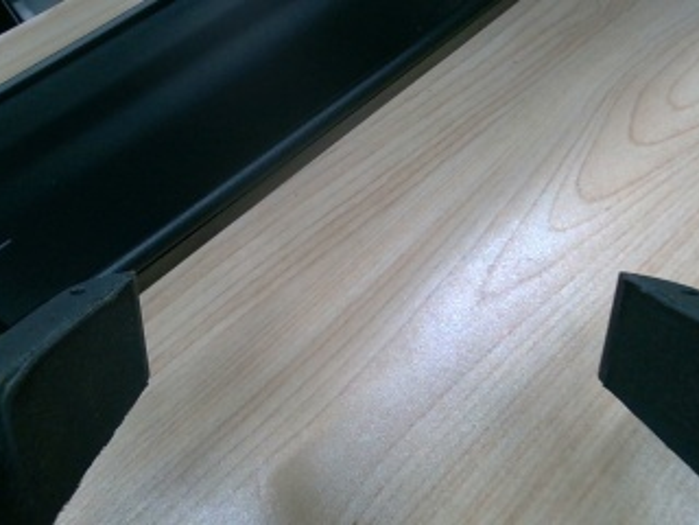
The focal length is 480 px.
Seen from the camera, the spot at pixel [180, 372] lies at a depth of 0.197 metres.
Seen from the camera, the spot at pixel [18, 462] lies at a depth of 0.058 metres.
Seen from the camera, the spot at pixel [228, 425] lies at a depth of 0.178 metres.
Seen from the camera, the spot at pixel [378, 147] lies at a depth of 0.263 metres.
Seen from the camera, the spot at pixel [376, 200] lies at a depth of 0.239 metres.
Seen from the camera, the spot at pixel [258, 366] lies at a depth of 0.192 metres.
The camera is separated from the spot at pixel [652, 493] by 0.140 metres.
